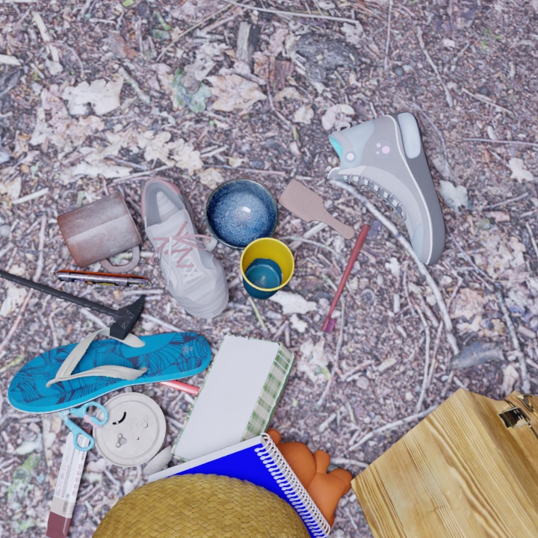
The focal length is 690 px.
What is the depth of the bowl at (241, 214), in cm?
108.1
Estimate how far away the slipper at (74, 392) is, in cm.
99.7
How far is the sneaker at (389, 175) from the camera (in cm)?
110.3
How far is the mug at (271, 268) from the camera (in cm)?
103.3
